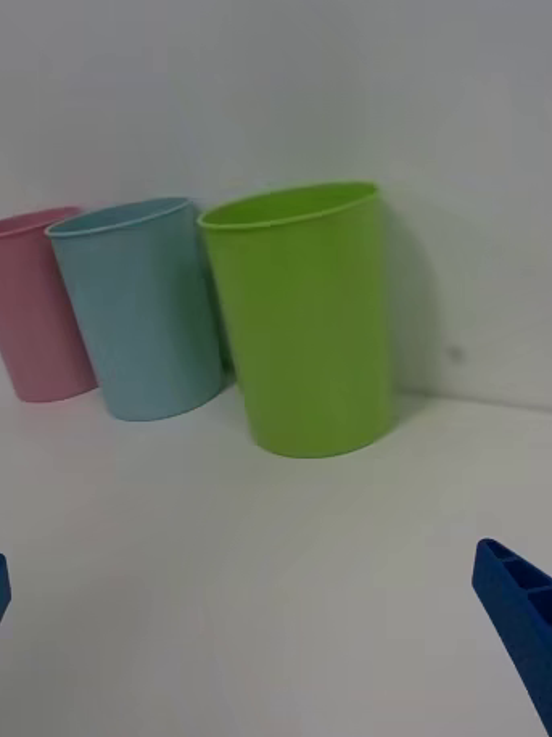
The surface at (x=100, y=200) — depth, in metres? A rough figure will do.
0.77
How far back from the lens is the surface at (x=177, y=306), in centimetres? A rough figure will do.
65
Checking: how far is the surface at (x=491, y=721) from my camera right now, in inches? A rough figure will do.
13
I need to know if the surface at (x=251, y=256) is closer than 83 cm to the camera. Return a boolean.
True
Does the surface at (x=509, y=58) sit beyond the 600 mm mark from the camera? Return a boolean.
False
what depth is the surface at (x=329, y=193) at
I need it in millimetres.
589
